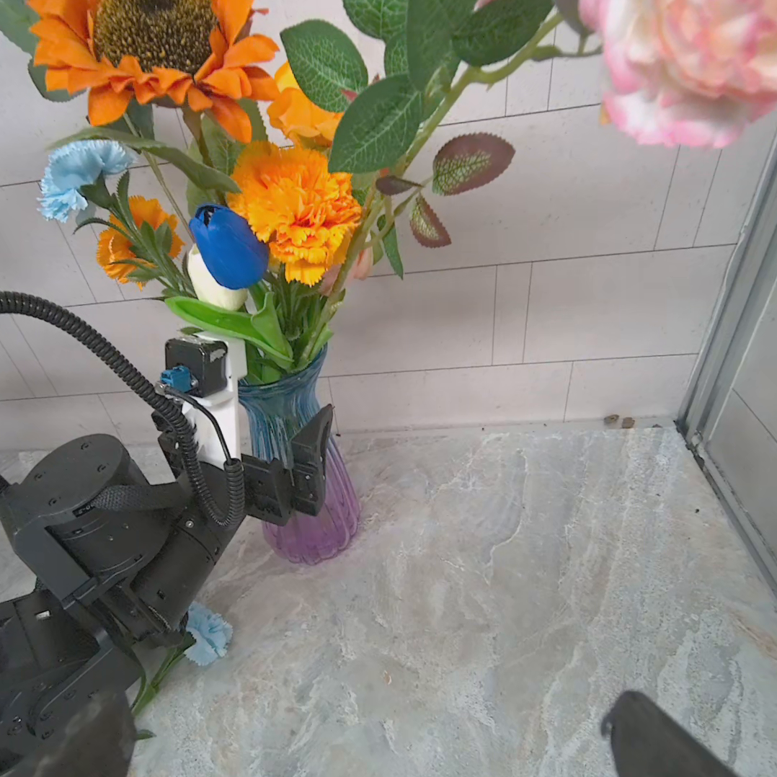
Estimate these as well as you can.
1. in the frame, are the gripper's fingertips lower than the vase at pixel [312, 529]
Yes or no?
yes
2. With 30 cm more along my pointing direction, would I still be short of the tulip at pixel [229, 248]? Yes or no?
no
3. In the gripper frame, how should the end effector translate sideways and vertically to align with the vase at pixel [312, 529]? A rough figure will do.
left 7 cm / down 22 cm
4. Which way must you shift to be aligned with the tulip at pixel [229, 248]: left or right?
left
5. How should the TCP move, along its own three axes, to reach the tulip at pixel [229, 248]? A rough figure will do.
left 8 cm / up 5 cm / forward 22 cm
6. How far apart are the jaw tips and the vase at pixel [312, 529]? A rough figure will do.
41 cm
